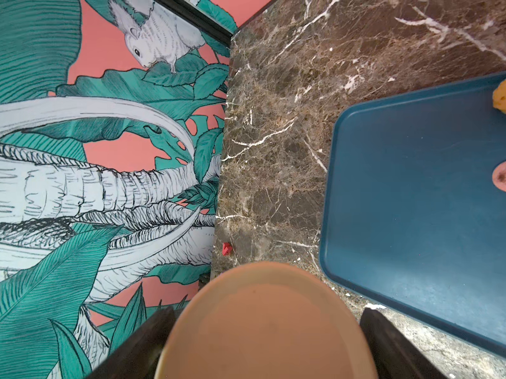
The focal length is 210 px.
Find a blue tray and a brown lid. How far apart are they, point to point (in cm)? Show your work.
Blue tray: pixel (424, 245), depth ≈ 26.7 cm
Brown lid: pixel (266, 322), depth ≈ 7.7 cm
Difference in the image plane ≈ 19.9 cm
Depth difference = 26.7 - 7.7 = 19.0 cm
Total distance = √(difference in the image plane² + depth difference²) = √(19.9² + 19.0²) = 27.5 cm
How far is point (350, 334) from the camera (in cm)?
7.3
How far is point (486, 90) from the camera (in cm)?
23.6
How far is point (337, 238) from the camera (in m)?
0.351
